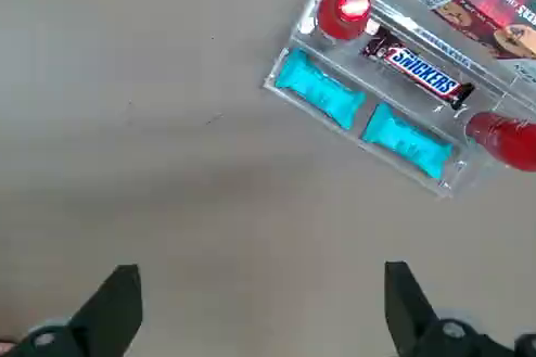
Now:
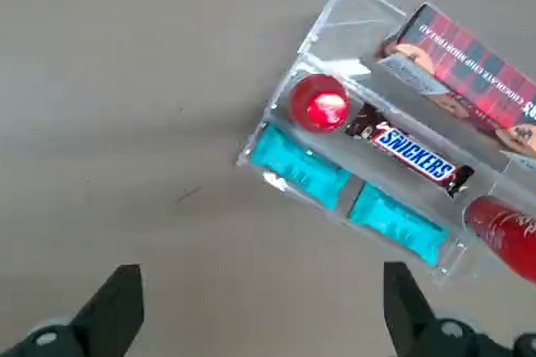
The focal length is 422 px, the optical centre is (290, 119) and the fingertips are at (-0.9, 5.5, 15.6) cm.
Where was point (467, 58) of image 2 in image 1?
out of view
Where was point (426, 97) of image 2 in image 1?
[435, 10]
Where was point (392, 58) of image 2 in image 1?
out of view
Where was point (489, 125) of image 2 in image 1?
[489, 27]
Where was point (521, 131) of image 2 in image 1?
[515, 31]
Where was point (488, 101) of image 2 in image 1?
[488, 4]
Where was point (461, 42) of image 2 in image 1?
out of view
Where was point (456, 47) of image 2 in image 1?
out of view
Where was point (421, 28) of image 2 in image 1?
out of view
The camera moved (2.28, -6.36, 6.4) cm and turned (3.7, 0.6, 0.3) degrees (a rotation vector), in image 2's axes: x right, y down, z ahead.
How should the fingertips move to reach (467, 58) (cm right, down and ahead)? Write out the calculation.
In image 1: out of view, so can't triangulate
Depth by eye ≈ 30.4 cm
Right of the camera = (x - centre x) * depth / focal length = (467 - 290) * 30.4 / 422 = 12.8 cm
Down from the camera = (y - centre y) * depth / focal length = (58 - 119) * 30.4 / 422 = -4.4 cm
From the fingertips = (right, down, depth) - fingertips = (12.8, -4.4, 30.4) - (-0.9, 5.5, 15.6) = (13.7, -9.9, 14.8) cm
Is that point where the fingertips would close? no
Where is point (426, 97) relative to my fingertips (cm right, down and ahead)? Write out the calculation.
In image 1: (435, 10)
Lens distortion: small
Corrected for the turn = (435, 10) rotated by (-3.7, -0.6, -0.3) degrees = (428, 38)
Parallax in y = 38 - 97 = -59 px
Pixels from centre = 38 - 119 = -81 px
Depth = (focal length * move down - pixels from centre * move ahead) / parallax = (422 * (-6.36) - (-81) * 6.4) / (-59) = (-2683.92 - (-518.4)) / (-59) = -2165.52 / (-59) = 36.7 cm
Right of the camera = (x - centre x) * depth / focal length = (426 - 290) * 36.7 / 422 = 11.8 cm
Down from the camera = (y - centre y) * depth / focal length = (97 - 119) * 36.7 / 422 = -1.9 cm
From the fingertips = (right, down, depth) - fingertips = (11.8, -1.9, 36.7) - (-0.9, 5.5, 15.6) = (12.7, -7.4, 21.1) cm
Is that point where the fingertips would close? no
